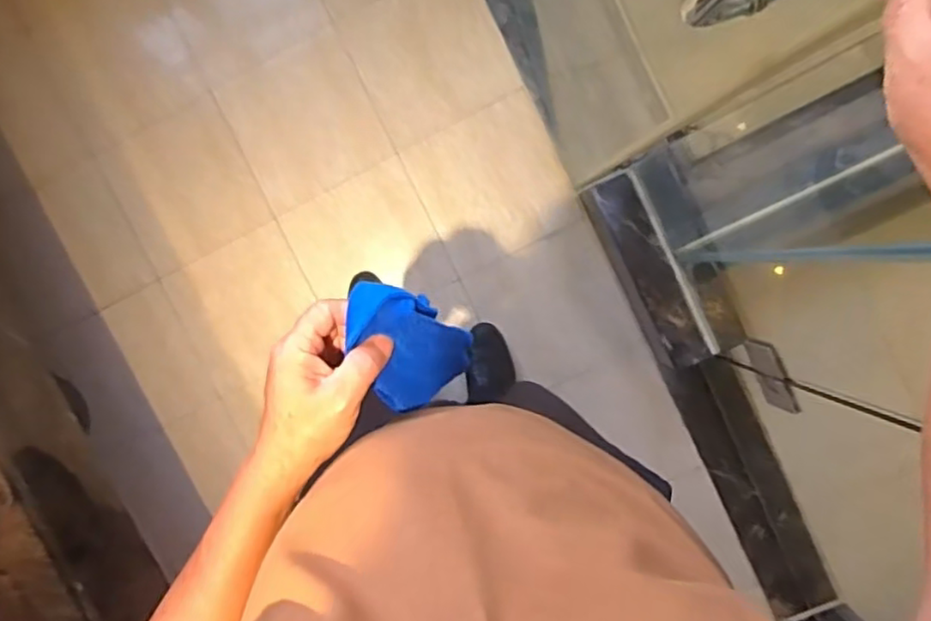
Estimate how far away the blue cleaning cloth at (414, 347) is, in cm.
50.2
